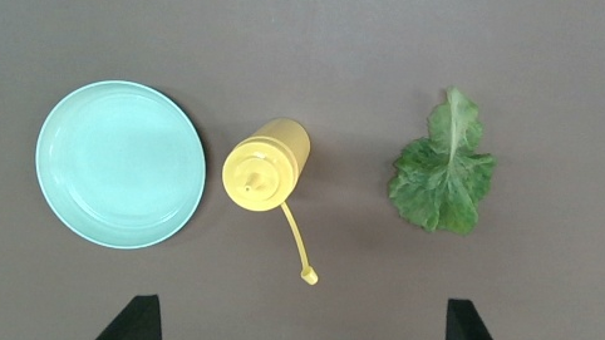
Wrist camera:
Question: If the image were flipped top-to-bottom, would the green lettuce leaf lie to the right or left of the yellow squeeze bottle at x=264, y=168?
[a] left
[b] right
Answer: b

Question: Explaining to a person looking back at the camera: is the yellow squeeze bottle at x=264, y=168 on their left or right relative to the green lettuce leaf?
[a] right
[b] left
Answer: a

